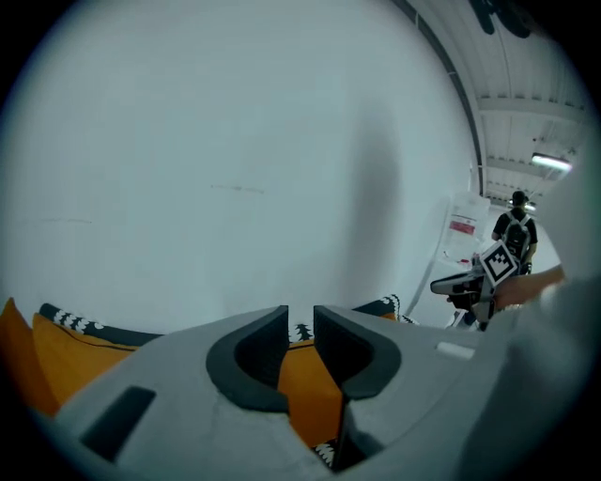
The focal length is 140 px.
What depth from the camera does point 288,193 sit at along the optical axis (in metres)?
0.308

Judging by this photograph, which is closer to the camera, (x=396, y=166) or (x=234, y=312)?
(x=234, y=312)

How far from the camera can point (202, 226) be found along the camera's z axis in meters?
0.254

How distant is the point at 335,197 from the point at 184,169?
13.78 inches

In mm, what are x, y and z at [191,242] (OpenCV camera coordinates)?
(-227, 10, 250)

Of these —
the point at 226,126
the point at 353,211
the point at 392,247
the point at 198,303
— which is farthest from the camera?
the point at 392,247

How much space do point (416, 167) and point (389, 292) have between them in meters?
0.609

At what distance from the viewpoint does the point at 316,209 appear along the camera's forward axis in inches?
13.59

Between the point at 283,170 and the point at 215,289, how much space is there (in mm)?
314

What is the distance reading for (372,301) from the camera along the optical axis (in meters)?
0.563

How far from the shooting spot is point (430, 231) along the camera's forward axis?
68.8 centimetres

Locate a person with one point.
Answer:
(516, 230)

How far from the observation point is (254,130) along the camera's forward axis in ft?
0.799

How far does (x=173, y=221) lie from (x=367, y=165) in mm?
515

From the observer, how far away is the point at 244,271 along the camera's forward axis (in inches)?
12.26

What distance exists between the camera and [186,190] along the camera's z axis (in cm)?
22.4

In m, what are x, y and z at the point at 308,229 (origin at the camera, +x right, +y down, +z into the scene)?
(0.020, -0.021, 0.351)

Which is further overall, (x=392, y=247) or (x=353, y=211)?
(x=392, y=247)
